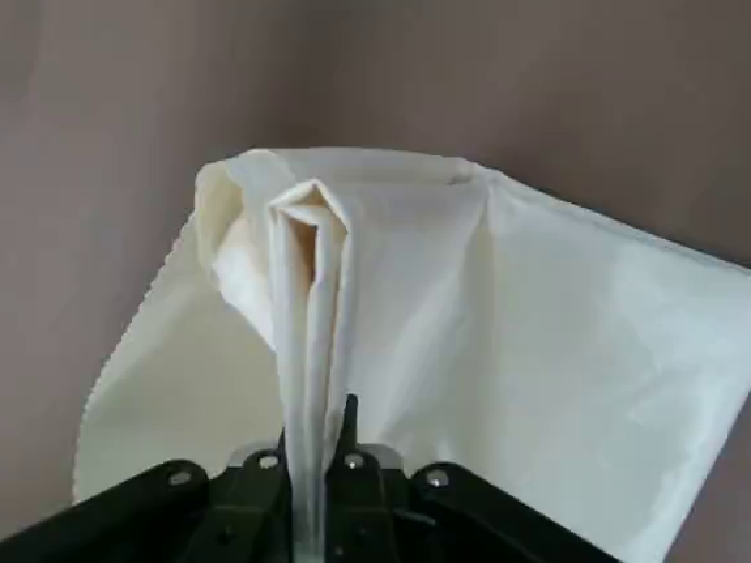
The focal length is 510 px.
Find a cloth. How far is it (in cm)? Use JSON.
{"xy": [517, 337], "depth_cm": 26.8}
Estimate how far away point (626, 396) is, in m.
0.265
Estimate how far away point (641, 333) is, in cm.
26.2
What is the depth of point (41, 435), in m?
0.373
